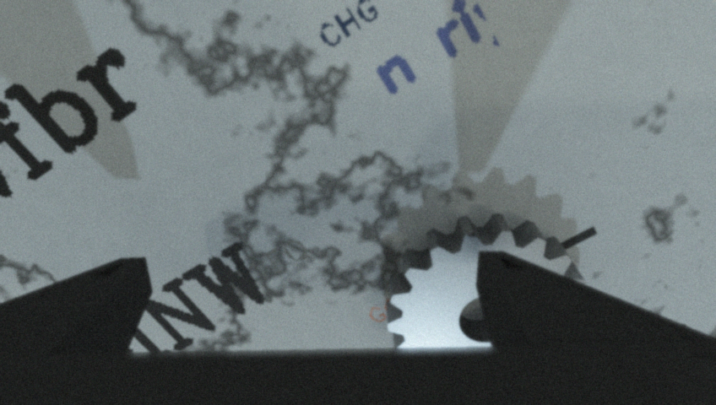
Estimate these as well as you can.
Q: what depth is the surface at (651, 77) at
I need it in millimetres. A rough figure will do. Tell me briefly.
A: It's about 111 millimeters away.
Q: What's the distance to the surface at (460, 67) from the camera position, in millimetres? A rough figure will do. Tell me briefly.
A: 110 millimeters or so.
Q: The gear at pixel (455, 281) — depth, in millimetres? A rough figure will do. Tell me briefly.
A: Estimated at 121 millimeters.
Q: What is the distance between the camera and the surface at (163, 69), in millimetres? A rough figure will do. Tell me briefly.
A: 110 millimeters from the camera.
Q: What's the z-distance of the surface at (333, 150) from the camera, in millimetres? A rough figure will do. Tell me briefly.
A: Depth: 117 millimeters.
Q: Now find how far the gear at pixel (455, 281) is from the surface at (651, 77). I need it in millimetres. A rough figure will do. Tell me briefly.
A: Around 57 millimeters.
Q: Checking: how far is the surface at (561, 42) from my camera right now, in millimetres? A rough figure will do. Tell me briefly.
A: 108 millimeters or so.
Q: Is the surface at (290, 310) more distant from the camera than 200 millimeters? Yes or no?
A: No.
